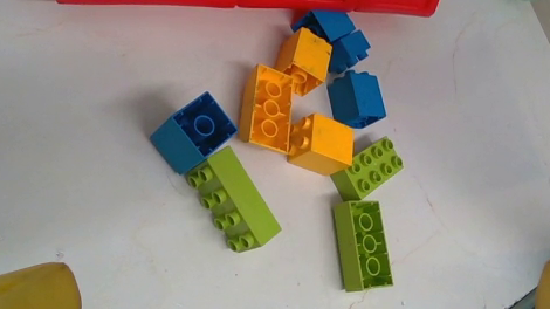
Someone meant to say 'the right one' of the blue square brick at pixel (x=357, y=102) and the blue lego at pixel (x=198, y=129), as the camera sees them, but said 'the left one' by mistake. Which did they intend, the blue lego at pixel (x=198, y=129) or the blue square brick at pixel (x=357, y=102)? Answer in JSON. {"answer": "the blue square brick"}
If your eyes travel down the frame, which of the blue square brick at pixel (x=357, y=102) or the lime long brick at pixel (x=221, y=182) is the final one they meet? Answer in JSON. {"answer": "the lime long brick"}
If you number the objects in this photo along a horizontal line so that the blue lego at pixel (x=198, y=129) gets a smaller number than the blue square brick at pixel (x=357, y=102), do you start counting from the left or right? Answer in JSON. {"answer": "left"}
